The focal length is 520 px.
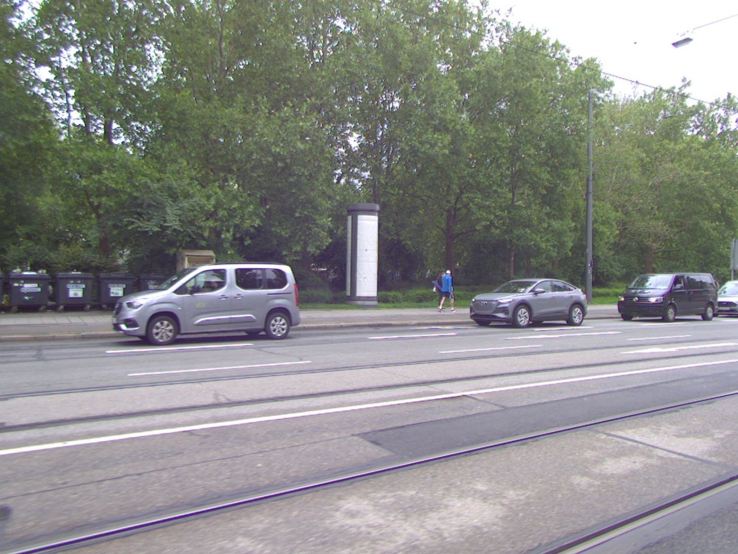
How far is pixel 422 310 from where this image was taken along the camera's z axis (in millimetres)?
21364

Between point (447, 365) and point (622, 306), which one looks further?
point (622, 306)

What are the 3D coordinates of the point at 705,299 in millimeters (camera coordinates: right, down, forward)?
(14402, 913, 24047)

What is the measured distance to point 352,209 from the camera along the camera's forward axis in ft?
76.0

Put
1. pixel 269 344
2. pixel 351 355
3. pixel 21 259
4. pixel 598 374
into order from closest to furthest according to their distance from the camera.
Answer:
pixel 598 374 → pixel 351 355 → pixel 269 344 → pixel 21 259

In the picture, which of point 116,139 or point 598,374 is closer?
point 598,374

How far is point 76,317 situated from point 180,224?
4723 mm

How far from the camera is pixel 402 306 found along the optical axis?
2289 cm

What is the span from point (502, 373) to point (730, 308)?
23.6 meters

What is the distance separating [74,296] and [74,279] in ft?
1.84

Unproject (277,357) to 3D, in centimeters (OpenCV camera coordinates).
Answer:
(-156, 131, 881)

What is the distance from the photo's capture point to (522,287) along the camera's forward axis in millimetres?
17823

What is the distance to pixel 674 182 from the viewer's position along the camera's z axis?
49845 mm

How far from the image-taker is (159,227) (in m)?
18.4

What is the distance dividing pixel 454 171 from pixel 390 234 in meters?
6.39

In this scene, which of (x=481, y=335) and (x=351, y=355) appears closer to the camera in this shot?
(x=351, y=355)

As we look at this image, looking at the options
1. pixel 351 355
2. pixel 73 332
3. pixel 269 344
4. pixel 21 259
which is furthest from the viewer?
pixel 21 259

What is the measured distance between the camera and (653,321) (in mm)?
19510

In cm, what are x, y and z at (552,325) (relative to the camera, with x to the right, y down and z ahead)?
(559, 144, 1678)

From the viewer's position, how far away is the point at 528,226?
1193 inches

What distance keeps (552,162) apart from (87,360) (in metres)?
29.1

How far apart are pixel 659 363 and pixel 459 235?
30.5 m

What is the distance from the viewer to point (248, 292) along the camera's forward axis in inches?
486
